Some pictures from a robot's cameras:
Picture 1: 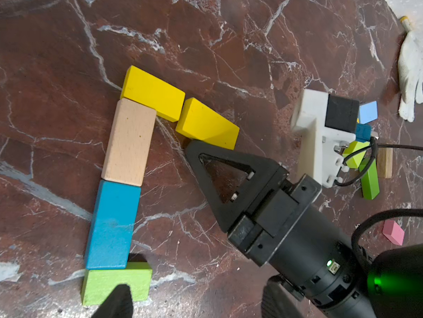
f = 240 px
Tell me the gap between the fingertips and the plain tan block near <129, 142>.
12.0 centimetres
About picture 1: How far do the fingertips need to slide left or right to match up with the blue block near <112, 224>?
left 6.3 centimetres
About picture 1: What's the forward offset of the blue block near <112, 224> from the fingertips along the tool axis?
7.6 centimetres
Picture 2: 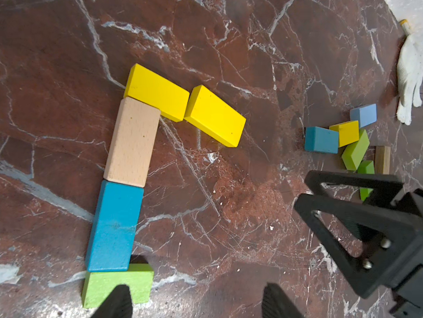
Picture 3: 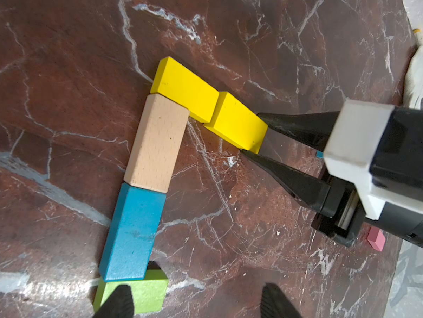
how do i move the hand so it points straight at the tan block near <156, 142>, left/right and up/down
left 2.7 centimetres, up 2.7 centimetres
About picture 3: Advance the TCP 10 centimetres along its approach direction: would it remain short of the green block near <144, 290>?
nope
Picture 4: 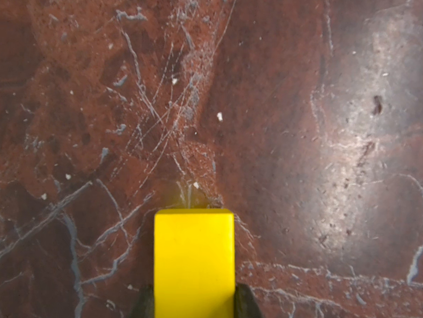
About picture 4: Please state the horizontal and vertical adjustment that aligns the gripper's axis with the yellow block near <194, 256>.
left 0.1 centimetres, up 2.0 centimetres
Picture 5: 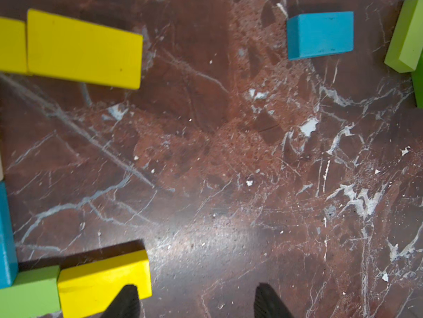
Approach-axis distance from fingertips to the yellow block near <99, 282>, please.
4.9 centimetres
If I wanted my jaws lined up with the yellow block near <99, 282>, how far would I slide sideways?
left 6.8 centimetres
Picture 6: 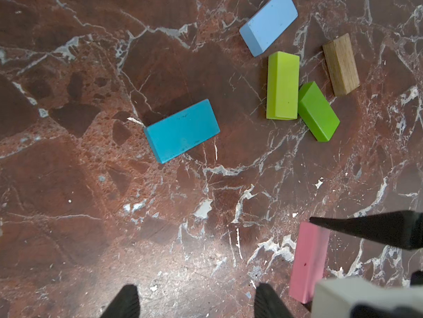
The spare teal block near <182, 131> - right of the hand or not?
nope
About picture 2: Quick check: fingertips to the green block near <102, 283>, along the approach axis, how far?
5.4 centimetres
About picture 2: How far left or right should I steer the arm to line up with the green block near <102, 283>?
left 6.9 centimetres
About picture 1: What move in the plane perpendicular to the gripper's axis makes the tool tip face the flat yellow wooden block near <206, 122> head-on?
right 0.9 centimetres, up 2.0 centimetres
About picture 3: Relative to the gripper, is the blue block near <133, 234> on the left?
yep
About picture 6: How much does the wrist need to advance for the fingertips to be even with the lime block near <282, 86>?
18.3 centimetres
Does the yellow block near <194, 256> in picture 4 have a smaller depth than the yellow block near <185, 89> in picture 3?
yep
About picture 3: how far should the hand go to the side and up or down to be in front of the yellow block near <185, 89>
left 0.9 centimetres, up 5.5 centimetres
